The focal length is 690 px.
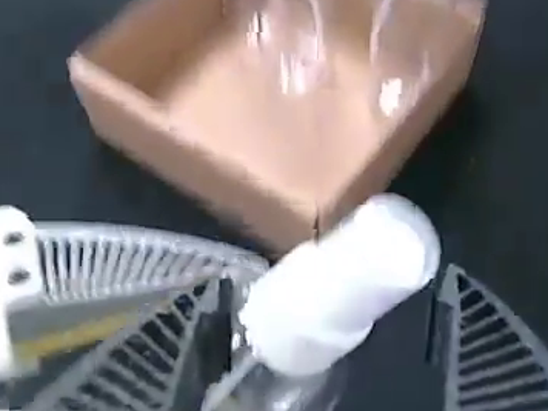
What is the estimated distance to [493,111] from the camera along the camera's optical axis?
13.99 inches

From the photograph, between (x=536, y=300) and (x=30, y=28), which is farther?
(x=30, y=28)

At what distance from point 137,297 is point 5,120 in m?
0.227

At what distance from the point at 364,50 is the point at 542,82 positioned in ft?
0.317

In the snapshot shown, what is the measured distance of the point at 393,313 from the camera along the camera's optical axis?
310 mm

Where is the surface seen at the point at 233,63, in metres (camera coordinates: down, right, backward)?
(-0.078, -0.023, -0.382)

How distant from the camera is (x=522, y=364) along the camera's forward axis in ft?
0.316

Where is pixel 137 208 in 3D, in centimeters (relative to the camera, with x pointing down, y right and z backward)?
(0.1, -6.7, -34.4)

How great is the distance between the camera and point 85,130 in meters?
0.368

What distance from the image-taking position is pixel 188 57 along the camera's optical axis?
1.265ft

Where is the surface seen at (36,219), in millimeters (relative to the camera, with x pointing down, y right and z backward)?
(7, -116, -347)

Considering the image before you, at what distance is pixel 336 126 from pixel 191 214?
0.284 ft

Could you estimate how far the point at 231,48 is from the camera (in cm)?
38.6

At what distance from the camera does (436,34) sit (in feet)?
1.093

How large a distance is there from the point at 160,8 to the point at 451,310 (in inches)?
11.42

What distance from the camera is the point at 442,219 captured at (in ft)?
1.080

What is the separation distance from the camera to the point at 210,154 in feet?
0.986

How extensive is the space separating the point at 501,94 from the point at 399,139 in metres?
0.081

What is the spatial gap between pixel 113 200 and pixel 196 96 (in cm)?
7.3
